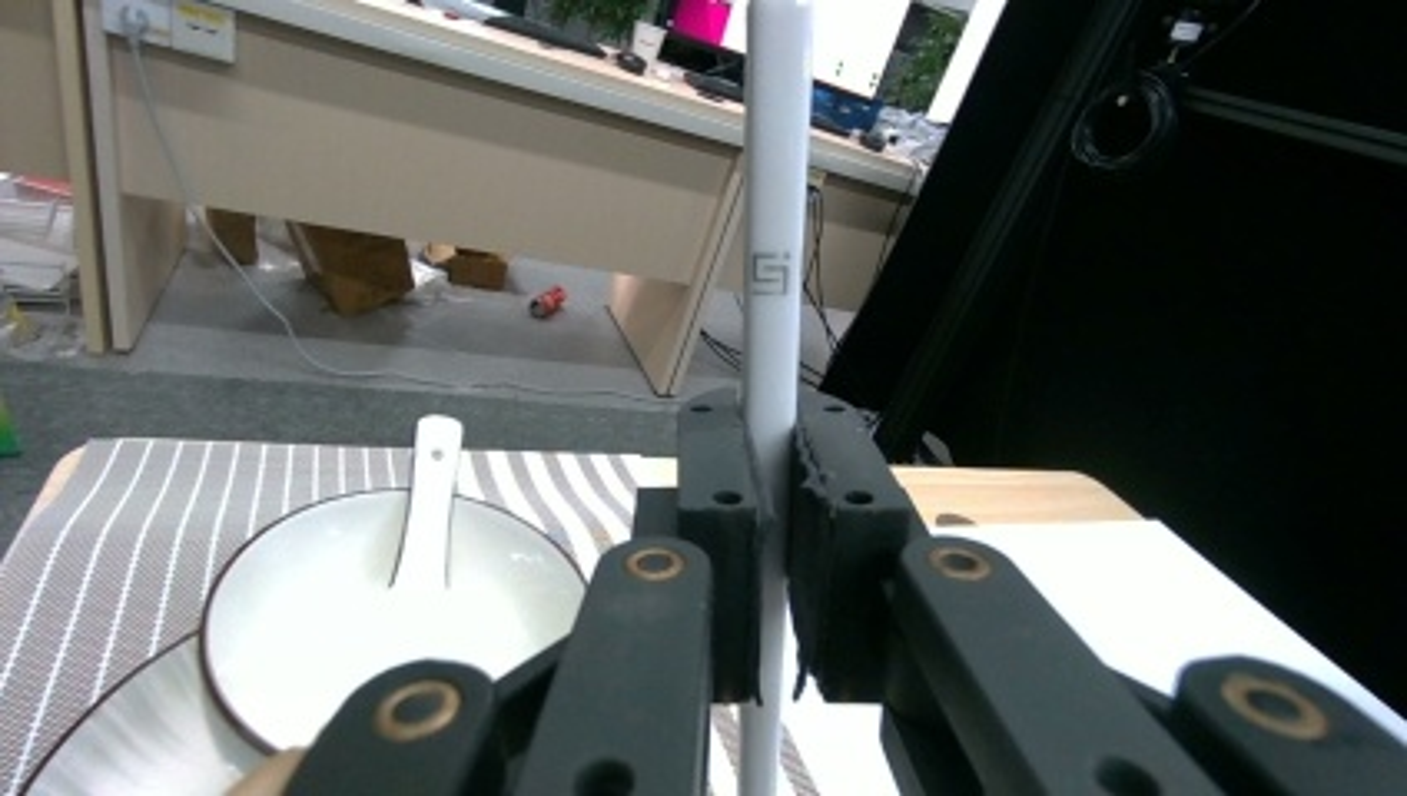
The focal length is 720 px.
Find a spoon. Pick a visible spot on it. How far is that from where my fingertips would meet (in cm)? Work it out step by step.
Where the fingertips would meet: pixel (762, 446), depth ≈ 11.4 cm
Spoon: pixel (426, 499), depth ≈ 26.1 cm
Ahead = object depth − fingertip depth = 26.1 − 11.4 = 14.7 cm
Right of the fingertips ≈ -11.0 cm
Down from the fingertips ≈ 2.9 cm
Straight-line distance = √(ahead² + right² + down²) = √(14.7² + (-11.0)² + 2.9²) = 18.6 cm
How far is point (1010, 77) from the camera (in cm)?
140.0
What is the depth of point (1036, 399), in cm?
150.9
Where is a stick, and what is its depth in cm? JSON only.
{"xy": [774, 200], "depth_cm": 8.9}
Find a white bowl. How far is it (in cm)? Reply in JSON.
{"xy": [330, 625], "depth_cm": 22.9}
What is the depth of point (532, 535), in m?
0.267
